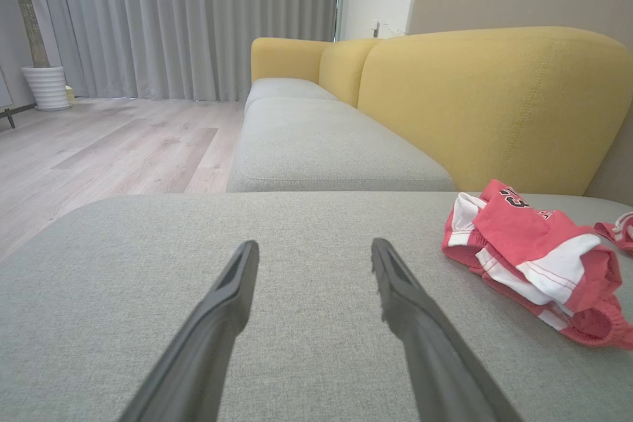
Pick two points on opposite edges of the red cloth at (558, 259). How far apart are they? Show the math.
Actual size ≈ 8.8 cm
Opposite edges: (526, 308), (581, 226)
Size in pixels = √((581 - 526)² + (308 - 226)²) = 99 px
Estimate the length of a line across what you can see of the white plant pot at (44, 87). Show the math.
Actual size ≈ 27.9 cm
Opposite edges: (32, 90), (65, 83)
Size in pixels = √((65 - 32)² + (90 - 83)²) = 34 px
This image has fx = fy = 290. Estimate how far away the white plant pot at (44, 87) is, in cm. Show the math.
Depth = focal length · actual size / size in pixels = 290 · 27.9 / 34 = 238.0 cm
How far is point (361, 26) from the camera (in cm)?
239.4
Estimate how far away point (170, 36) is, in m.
3.07
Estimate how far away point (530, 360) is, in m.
0.22
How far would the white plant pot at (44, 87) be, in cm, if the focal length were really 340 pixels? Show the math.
Depth = focal length · actual size / size in pixels = 340 · 27.9 / 34 = 279.0 cm
